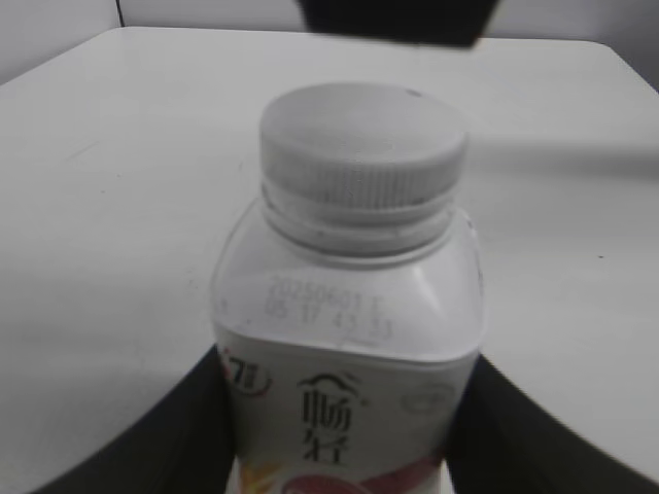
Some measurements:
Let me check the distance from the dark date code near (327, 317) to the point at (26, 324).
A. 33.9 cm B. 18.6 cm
B

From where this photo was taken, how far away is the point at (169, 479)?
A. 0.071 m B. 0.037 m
A

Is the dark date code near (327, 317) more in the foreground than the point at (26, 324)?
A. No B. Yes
B

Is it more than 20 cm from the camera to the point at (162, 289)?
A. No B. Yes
B

